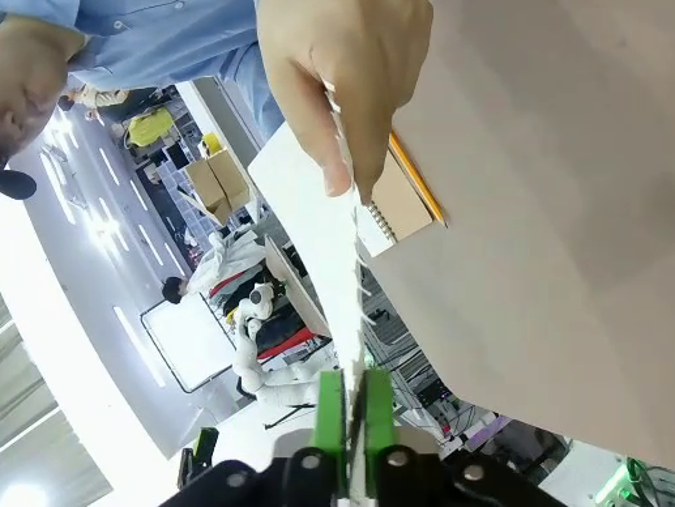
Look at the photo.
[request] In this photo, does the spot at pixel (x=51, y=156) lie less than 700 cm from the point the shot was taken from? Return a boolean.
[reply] true
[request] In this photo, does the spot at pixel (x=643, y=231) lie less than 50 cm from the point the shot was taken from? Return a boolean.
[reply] true
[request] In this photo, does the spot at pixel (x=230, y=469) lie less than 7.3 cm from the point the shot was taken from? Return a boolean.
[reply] false
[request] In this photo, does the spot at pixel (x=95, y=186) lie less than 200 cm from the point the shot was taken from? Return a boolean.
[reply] false
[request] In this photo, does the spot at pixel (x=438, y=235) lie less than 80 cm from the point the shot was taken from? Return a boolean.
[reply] true
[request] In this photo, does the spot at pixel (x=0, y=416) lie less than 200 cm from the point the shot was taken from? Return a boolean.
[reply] false
